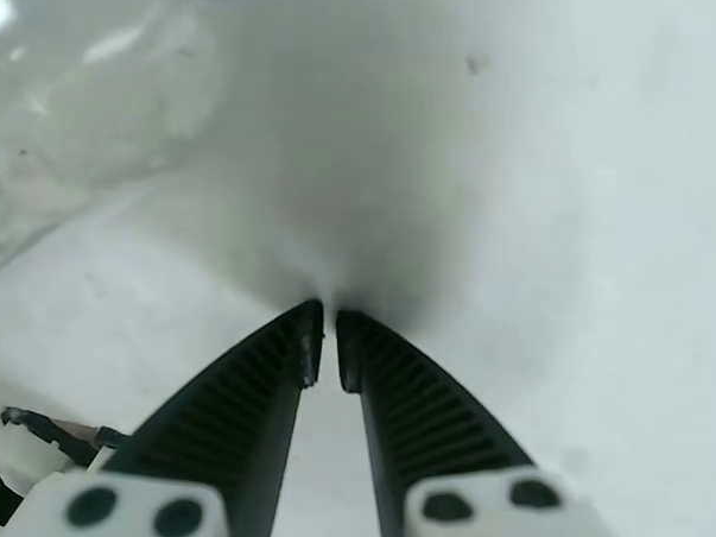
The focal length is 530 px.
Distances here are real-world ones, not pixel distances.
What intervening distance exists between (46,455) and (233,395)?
176 millimetres

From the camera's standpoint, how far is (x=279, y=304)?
132 millimetres

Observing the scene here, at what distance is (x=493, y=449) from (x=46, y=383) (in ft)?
0.60

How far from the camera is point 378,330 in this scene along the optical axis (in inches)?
4.70

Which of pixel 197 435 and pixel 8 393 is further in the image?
pixel 8 393

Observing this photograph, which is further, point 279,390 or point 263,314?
point 263,314

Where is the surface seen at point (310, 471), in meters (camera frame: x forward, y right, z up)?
(0.190, -0.017, -0.071)

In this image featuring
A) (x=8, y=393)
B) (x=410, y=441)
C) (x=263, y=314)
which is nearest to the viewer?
(x=410, y=441)

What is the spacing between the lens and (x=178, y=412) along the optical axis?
9.5cm

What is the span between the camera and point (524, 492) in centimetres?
7.7

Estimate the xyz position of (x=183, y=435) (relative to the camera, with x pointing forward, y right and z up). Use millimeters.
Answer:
(91, -29, -28)

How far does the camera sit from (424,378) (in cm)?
10.3

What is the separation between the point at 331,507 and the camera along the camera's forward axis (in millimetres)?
204

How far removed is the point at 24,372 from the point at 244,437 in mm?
155

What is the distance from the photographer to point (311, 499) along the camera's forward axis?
0.673 ft

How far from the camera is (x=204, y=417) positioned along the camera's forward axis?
0.312 feet

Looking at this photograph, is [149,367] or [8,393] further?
[8,393]

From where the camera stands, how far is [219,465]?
0.286 feet

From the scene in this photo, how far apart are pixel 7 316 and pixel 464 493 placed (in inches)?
6.67

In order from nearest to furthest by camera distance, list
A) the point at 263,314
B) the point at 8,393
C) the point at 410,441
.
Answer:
1. the point at 410,441
2. the point at 263,314
3. the point at 8,393

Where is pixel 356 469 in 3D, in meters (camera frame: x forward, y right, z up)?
(0.179, 0.000, -0.067)
